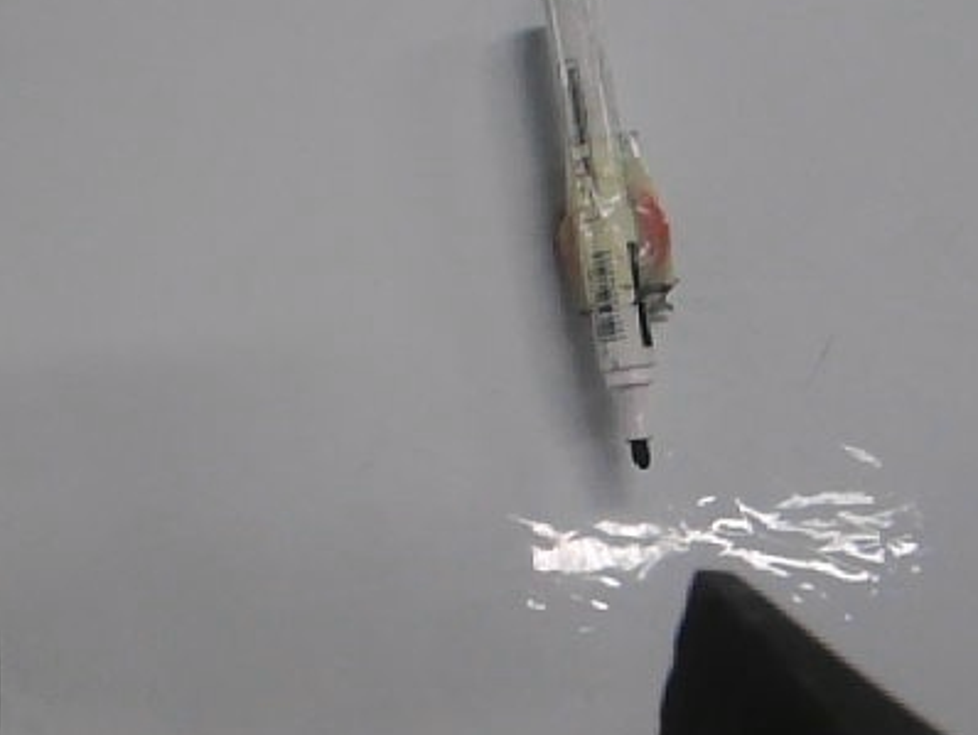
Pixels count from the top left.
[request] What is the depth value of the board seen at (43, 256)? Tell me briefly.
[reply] Roughly 0.36m.
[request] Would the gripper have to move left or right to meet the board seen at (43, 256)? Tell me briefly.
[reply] Left, no doubt.
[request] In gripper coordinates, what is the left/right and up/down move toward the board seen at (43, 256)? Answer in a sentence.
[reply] Go 0.08m left and 0.04m down.
